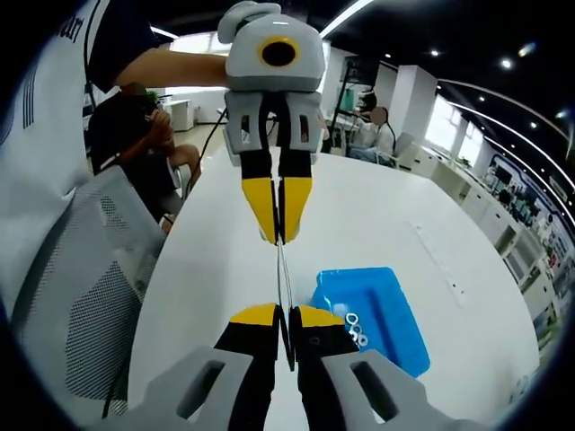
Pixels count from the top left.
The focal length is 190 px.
The camera sees the spot at (403, 92) at a depth of 284.2cm.
The photo places the spot at (269, 232) at a depth of 13.1cm.
Comparing the spot at (393, 357) and the spot at (335, 338), the smaller distance from the camera belongs to the spot at (335, 338).
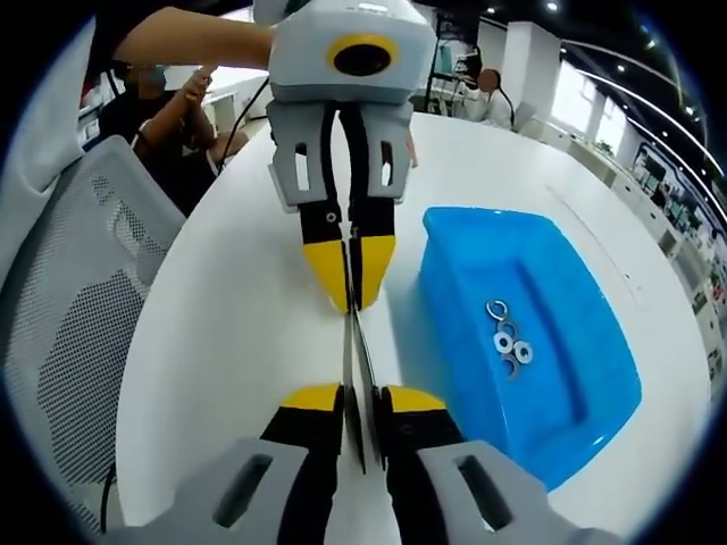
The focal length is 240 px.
The camera sees the spot at (560, 279) at a depth of 14.3cm.
The photo places the spot at (528, 245) at a depth of 17.1cm.
Comparing the spot at (289, 290) and the spot at (517, 383), the smaller distance from the camera belongs to the spot at (517, 383).
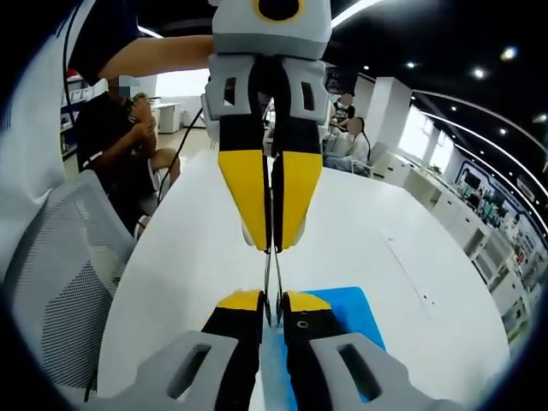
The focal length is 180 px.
The camera sees the spot at (305, 181) at a depth of 8.3cm.
The photo places the spot at (231, 185) at a depth of 7.7cm.
Comparing the spot at (234, 104) and the spot at (225, 256), the smaller distance from the camera belongs to the spot at (234, 104).
